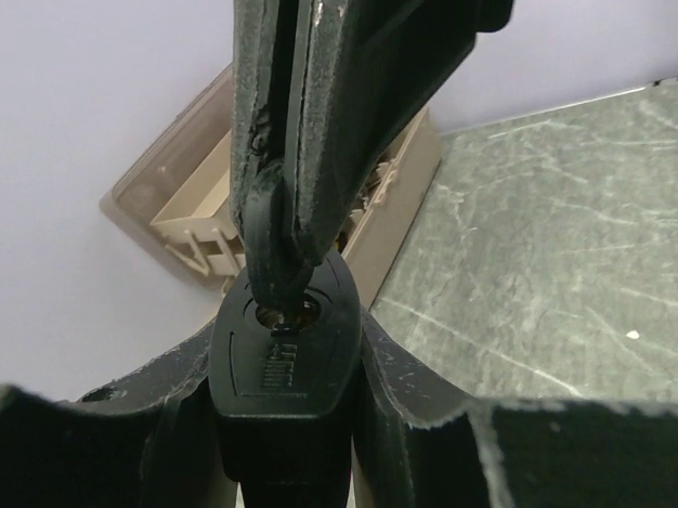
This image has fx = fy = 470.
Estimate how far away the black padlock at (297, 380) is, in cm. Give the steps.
Physical size ≈ 2.7 cm
Edge pixels: (209, 379), (355, 382)
Size in pixels = √((355 - 209)² + (382 - 379)²) = 146 px
Distance from the camera = focal length · physical size / size in pixels = 470 · 2.7 / 146 = 8.7 cm
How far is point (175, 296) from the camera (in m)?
0.796
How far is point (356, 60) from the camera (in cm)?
7.9
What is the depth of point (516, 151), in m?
0.743
